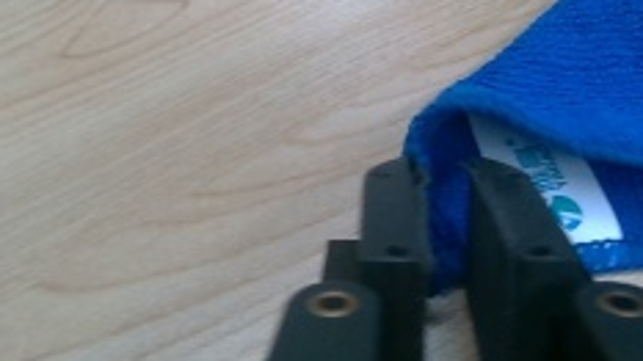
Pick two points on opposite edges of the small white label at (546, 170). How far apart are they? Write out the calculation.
Actual span ≈ 2.8 cm
Edge pixels: (496, 122), (617, 239)
Apparent span = sqrt((617 - 496)^2 + (239 - 122)^2) = 168 px
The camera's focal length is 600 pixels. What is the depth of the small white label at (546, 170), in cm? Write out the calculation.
Depth = focal length * actual span / apparent span = 600 * 2.8 / 168 = 10.0 cm
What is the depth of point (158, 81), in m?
0.133
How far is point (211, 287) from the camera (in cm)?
10.9
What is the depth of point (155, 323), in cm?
10.5
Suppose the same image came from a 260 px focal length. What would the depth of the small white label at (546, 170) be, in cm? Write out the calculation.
Depth = focal length * actual span / apparent span = 260 * 2.8 / 168 = 4.3 cm
